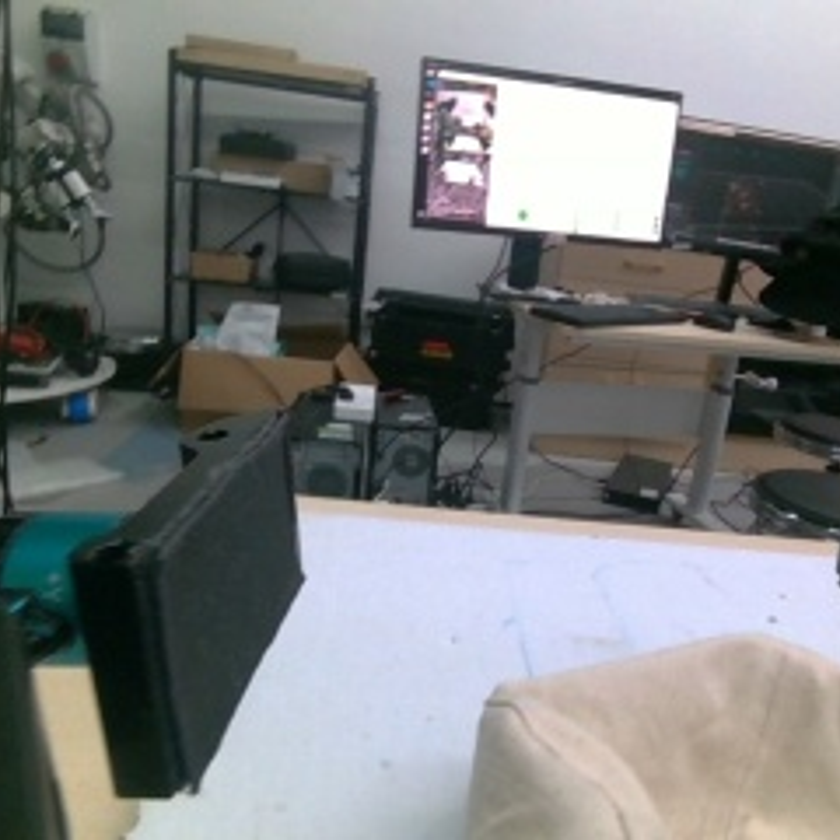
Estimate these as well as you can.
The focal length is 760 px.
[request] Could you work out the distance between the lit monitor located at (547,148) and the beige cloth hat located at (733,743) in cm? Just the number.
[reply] 174.0
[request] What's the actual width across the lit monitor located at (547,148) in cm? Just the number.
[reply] 36.7
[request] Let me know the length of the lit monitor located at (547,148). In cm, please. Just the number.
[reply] 64.2
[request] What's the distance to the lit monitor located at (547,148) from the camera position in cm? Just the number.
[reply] 181.8
